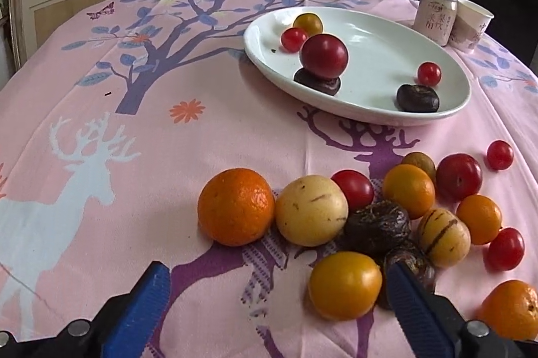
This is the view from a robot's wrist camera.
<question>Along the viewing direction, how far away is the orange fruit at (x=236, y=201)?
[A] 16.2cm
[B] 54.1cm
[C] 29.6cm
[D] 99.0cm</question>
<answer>A</answer>
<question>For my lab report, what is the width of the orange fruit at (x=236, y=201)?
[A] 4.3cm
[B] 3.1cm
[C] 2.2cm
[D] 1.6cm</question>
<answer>A</answer>
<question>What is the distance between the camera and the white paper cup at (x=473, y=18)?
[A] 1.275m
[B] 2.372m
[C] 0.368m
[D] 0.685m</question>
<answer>C</answer>
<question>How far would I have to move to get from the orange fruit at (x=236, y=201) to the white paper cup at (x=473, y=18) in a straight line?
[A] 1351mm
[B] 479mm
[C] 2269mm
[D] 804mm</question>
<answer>B</answer>
